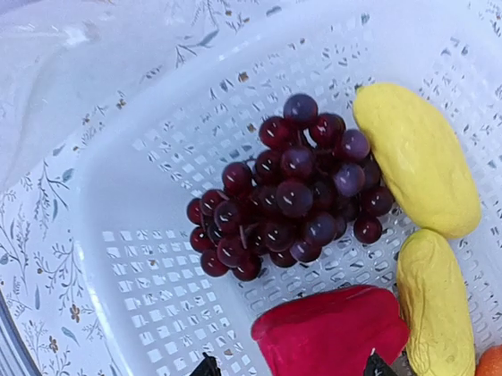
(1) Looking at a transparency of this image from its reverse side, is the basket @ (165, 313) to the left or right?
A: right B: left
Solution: A
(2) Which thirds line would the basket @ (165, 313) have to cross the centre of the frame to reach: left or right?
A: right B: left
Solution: A
